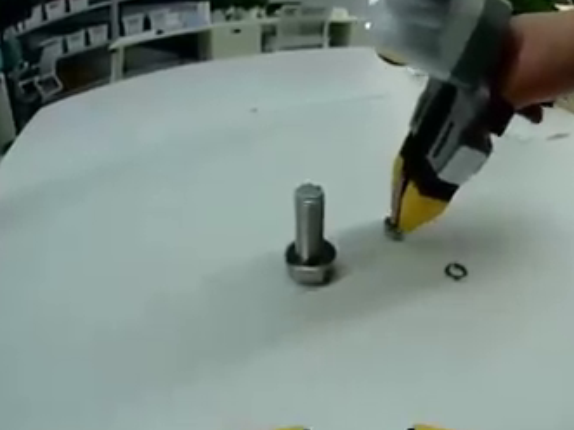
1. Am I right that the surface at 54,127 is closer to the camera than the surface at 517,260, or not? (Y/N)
N.
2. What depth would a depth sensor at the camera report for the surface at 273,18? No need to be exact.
About 2760 millimeters.
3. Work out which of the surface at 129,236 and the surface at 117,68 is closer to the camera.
The surface at 129,236.
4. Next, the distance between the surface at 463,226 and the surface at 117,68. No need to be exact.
About 3195 millimeters.
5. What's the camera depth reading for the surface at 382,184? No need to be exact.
About 371 millimeters.
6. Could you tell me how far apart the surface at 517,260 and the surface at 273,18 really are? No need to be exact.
About 3029 millimeters.
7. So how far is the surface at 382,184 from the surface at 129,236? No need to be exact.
About 254 millimeters.
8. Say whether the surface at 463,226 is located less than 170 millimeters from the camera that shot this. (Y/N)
N.
